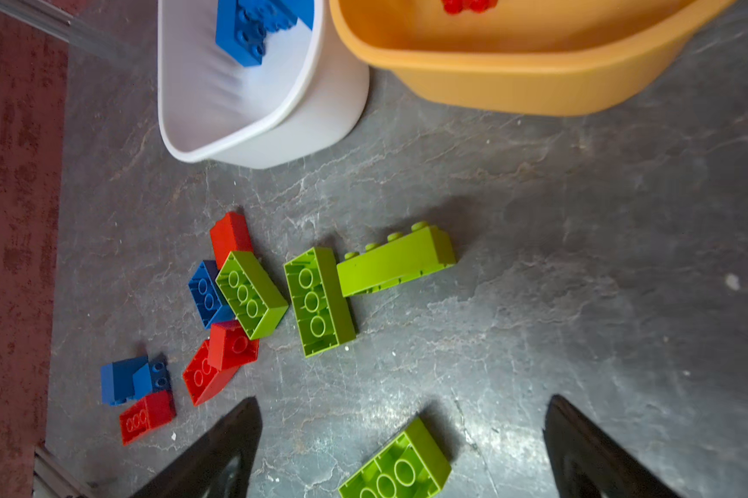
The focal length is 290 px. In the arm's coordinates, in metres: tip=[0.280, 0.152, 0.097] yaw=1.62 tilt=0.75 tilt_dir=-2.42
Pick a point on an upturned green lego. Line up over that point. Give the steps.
Upturned green lego: at (395, 474)
Spot straight below the gripper: (469, 355)
Offset right in the picture ≈ -0.037 m
Offset up in the picture ≈ -0.060 m
Picture right, in the arm's axes = (cos(yaw), sin(yaw)) = (cos(1.62), sin(1.62)) = (-0.049, 0.999)
Picture up, in the arm's axes = (-sin(yaw), cos(yaw)) = (-0.999, -0.049)
Move = offset right × picture right + offset up × picture up = -0.037 × (-0.049, 0.999) + (-0.060) × (-0.999, -0.049) = (0.062, -0.034) m
New position = tip + move = (0.280, 0.152) + (0.062, -0.034) = (0.342, 0.118) m
Length of the move = √(0.062² + (-0.034)²) = 0.071 m
Already lined up (within 0.02 m)? 0.071 ≥ 0.02, so no
